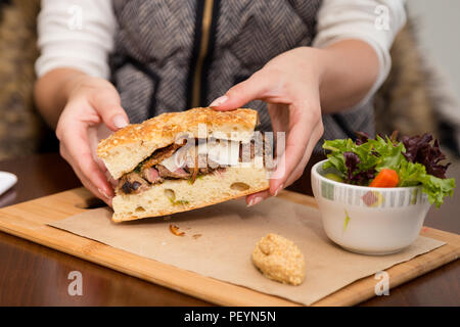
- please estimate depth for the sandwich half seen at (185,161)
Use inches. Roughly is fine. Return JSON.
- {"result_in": 26}
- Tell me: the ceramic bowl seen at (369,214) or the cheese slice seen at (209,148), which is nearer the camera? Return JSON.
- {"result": "ceramic bowl"}
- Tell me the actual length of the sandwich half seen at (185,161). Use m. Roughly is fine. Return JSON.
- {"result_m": 0.13}
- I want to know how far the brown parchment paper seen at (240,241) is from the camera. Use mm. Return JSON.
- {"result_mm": 630}
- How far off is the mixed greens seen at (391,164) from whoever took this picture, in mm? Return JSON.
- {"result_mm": 602}
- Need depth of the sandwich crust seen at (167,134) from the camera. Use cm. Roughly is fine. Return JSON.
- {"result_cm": 66}
